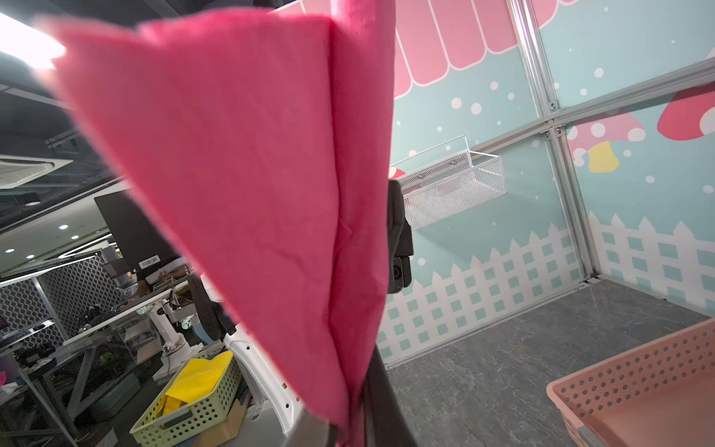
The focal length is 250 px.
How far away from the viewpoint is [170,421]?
1.960ft

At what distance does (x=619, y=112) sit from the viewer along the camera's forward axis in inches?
20.82

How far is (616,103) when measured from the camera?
51.0 cm

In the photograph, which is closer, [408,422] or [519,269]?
[408,422]

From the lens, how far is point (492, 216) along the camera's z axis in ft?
2.345

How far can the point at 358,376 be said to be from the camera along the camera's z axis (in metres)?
0.073

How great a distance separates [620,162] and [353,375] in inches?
31.21

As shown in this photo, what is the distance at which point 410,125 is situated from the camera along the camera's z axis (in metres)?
0.685

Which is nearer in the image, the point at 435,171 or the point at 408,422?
the point at 408,422

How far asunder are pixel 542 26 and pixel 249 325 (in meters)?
0.888

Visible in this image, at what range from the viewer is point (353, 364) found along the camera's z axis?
7.3 cm

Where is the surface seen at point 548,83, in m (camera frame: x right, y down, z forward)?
(0.516, -0.318, 0.651)

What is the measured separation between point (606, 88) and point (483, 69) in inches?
10.31

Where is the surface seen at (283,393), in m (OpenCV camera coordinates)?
(-0.110, 0.272, 0.405)

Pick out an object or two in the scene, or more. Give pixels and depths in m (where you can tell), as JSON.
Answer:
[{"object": "napkin", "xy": [251, 173]}, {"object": "pale pink perforated basket", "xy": [639, 387], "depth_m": 0.382}]

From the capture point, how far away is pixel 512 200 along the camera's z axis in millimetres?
711

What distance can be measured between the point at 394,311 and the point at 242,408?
49.9 centimetres

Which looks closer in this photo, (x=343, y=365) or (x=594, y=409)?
(x=343, y=365)
